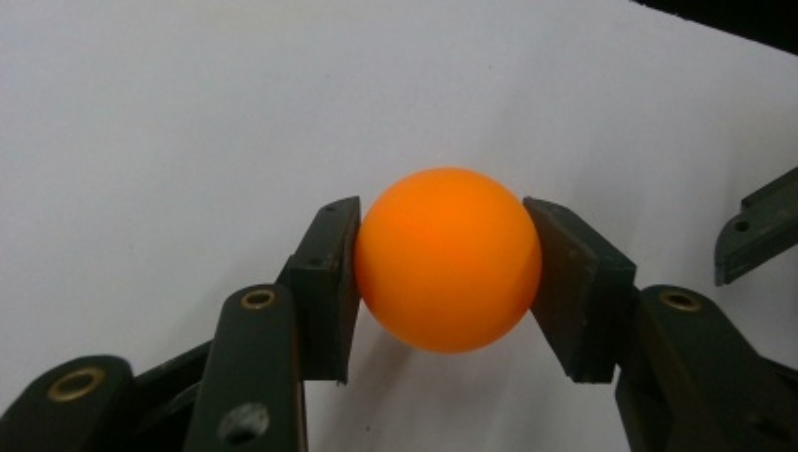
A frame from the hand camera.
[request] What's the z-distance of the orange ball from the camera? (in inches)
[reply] 2.7
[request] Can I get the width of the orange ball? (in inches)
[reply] 1.3
